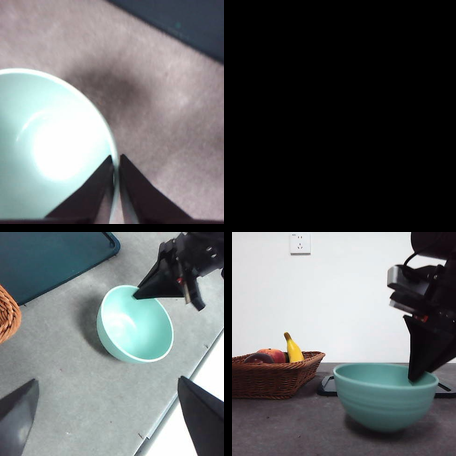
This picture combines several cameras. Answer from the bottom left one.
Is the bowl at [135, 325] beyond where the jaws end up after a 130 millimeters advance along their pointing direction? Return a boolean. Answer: True
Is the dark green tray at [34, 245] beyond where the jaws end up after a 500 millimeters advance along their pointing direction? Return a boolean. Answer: False
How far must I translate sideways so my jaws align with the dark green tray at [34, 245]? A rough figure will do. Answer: Left 5 inches
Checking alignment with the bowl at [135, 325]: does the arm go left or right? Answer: Right
